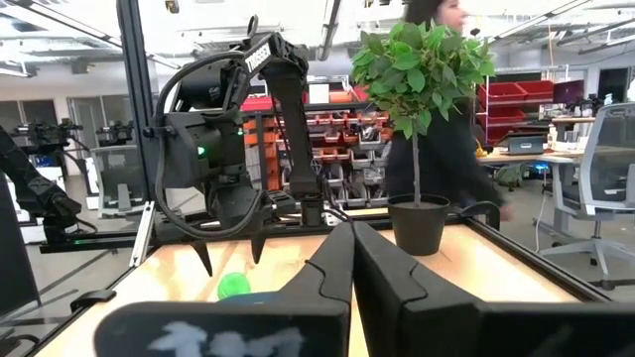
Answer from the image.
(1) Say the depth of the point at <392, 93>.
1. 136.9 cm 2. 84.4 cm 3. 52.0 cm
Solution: 3
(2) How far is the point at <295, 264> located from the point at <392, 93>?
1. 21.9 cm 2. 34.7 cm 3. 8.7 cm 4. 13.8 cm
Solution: 2
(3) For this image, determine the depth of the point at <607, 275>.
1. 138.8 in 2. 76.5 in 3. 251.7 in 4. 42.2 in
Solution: 2
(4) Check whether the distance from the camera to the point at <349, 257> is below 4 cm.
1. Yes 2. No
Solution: 2
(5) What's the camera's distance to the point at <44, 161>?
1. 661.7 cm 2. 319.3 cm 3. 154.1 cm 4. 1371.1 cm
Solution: 2
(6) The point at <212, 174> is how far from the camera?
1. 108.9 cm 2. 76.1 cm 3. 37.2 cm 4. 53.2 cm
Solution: 3
